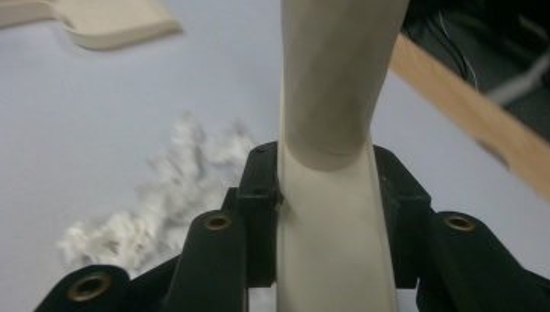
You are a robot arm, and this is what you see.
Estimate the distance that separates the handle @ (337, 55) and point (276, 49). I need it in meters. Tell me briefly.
Going straight from the handle @ (337, 55) to point (276, 49) covers 0.306 meters.
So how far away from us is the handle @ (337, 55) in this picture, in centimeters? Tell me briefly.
Along the camera's viewing axis, the handle @ (337, 55) is 6.2 centimeters out.
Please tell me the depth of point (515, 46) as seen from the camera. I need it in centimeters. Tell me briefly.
The camera is separated from point (515, 46) by 153.5 centimeters.
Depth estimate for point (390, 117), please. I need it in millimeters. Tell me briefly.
The camera sees point (390, 117) at a depth of 311 millimeters.
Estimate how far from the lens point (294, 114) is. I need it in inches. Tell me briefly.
From the viewpoint of this photo, point (294, 114) is 3.2 inches away.
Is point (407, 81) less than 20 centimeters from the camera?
Nope.
